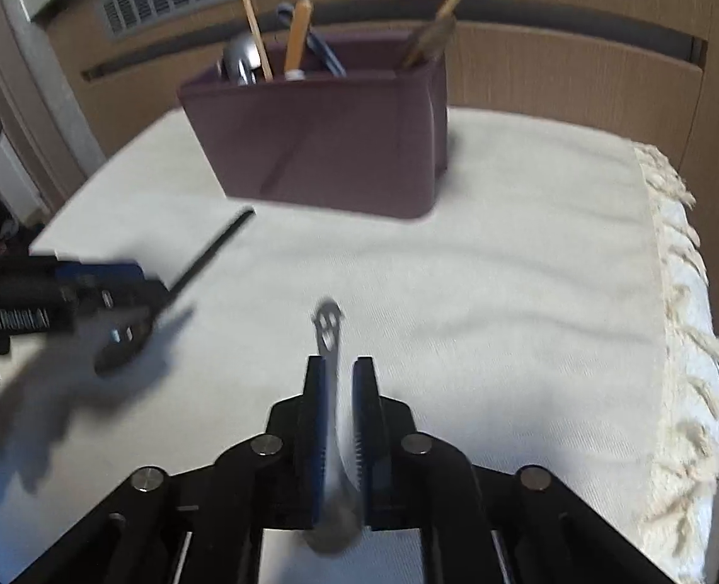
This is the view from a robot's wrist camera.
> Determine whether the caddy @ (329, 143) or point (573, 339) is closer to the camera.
Point (573, 339).
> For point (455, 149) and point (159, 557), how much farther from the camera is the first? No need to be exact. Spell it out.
Twenty-five centimetres.
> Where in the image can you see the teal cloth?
Not visible.
